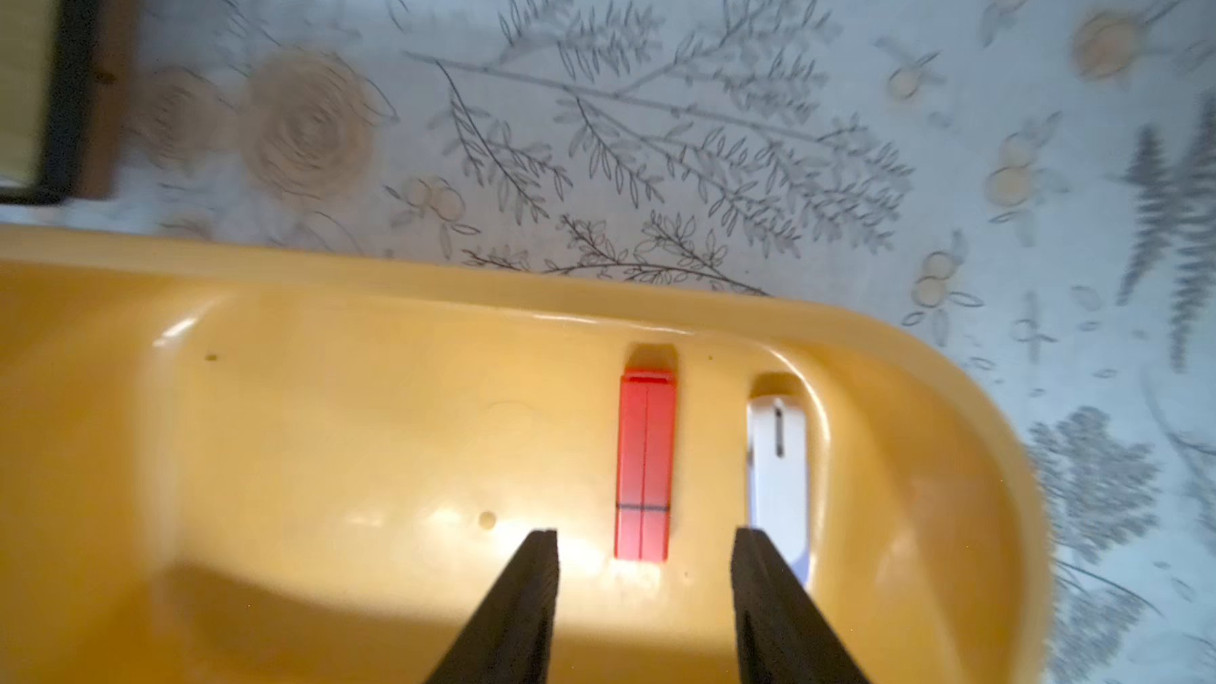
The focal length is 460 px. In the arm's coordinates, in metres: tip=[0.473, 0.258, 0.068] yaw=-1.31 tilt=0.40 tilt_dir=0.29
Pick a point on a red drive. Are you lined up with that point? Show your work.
Red drive: pixel (648, 389)
Going straight down, the gripper lands at: (649, 463)
Error right in the image ≈ 0.000 m
Error up in the image ≈ 0.022 m
Image right, in the arm's axes = (cos(yaw), sin(yaw)) = (cos(-1.31), sin(-1.31)) = (0.258, -0.966)
Image up, in the arm's axes = (-sin(yaw), cos(yaw)) = (0.966, 0.258)
Move = error right × image right + error up × image up = 0.000 × (0.258, -0.966) + 0.022 × (0.966, 0.258) = (0.021, 0.006) m
New position = tip + move = (0.473, 0.258) + (0.021, 0.006) = (0.494, 0.264) m
Length of the move = √(0.021² + 0.006²) = 0.022 m
Lined up (within 0.02 m)? 0.022 ≥ 0.02, so no
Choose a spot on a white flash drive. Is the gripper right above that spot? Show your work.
White flash drive: pixel (775, 420)
Going straight down, the gripper lands at: (649, 463)
Error right in the image ≈ 0.037 m
Error up in the image ≈ 0.013 m
Image right, in the arm's axes = (cos(yaw), sin(yaw)) = (cos(-1.31), sin(-1.31)) = (0.258, -0.966)
Image up, in the arm's axes = (-sin(yaw), cos(yaw)) = (0.966, 0.258)
Move = error right × image right + error up × image up = 0.037 × (0.258, -0.966) + 0.013 × (0.966, 0.258) = (0.022, -0.032) m
New position = tip + move = (0.473, 0.258) + (0.022, -0.032) = (0.495, 0.226) m
Length of the move = √(0.022² + (-0.032)²) = 0.039 m
Lined up (within 0.02 m)? 0.039 ≥ 0.02, so no
